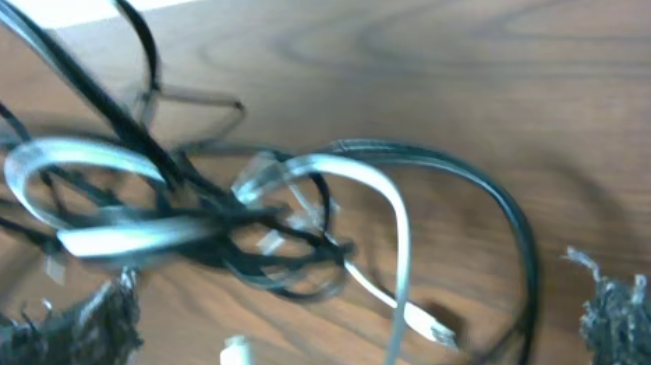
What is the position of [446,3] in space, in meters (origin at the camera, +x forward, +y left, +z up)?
(0.351, -0.097, 0.143)

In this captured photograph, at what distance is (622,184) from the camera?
0.218 m

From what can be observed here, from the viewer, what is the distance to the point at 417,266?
0.247 m

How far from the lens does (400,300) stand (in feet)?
0.792

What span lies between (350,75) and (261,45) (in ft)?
0.424

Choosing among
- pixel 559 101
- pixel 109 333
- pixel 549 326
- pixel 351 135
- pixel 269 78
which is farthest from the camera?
pixel 269 78

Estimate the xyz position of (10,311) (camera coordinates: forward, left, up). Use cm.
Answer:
(39.8, 26.5, -10.8)

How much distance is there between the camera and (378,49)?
35.9 centimetres

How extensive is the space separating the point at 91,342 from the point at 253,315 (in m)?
0.201

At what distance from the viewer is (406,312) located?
0.237m

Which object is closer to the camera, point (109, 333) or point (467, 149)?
point (109, 333)

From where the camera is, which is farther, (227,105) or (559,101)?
(227,105)

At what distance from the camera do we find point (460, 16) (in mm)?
336

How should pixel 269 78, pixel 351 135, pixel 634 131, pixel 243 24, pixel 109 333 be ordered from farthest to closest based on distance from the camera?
1. pixel 243 24
2. pixel 269 78
3. pixel 351 135
4. pixel 634 131
5. pixel 109 333

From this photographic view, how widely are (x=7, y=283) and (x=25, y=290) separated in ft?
0.107

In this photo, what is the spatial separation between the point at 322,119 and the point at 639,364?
28.9cm

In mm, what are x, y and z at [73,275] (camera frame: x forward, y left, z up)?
(384, 206, -76)

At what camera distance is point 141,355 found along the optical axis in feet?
1.001

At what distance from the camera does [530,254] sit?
8.73 inches

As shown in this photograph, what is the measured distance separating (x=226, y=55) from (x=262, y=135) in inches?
5.62

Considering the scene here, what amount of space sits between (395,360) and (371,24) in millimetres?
272

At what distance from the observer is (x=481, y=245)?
236 mm

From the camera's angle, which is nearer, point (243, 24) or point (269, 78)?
point (269, 78)
